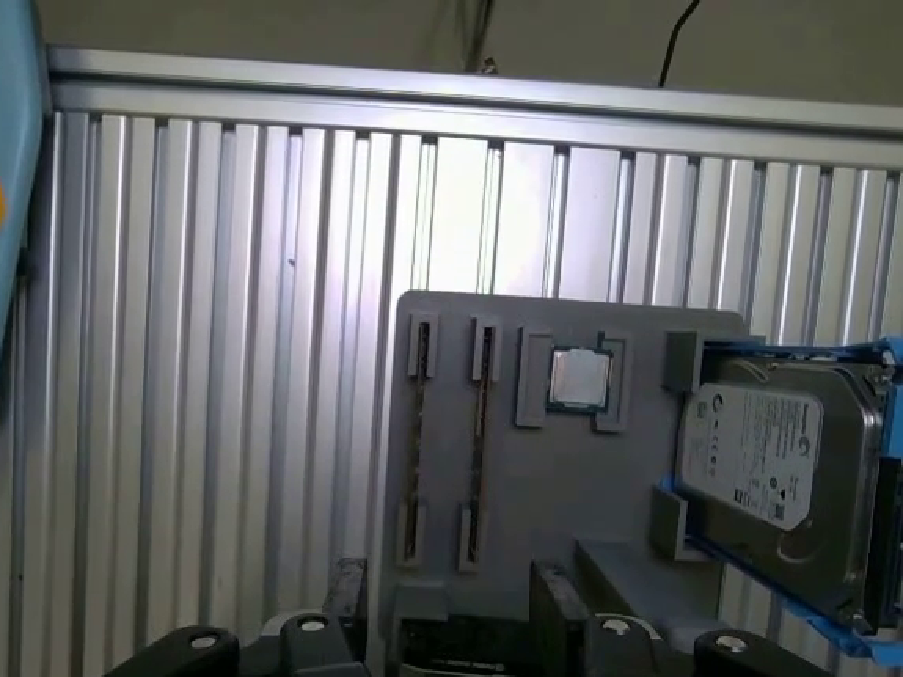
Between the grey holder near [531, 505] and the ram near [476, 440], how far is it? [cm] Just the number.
5.2

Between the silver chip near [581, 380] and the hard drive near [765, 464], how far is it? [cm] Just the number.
10.5

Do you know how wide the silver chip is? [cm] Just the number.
3.4

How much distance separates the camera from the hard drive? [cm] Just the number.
28.2

